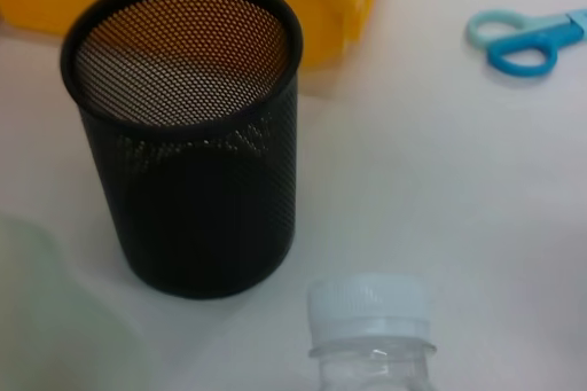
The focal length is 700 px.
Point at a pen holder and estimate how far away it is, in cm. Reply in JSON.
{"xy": [187, 128], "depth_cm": 21.2}
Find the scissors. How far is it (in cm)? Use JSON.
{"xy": [524, 39], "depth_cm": 36.6}
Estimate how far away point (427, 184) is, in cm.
32.0
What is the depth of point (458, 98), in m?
0.353
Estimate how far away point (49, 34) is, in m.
0.413
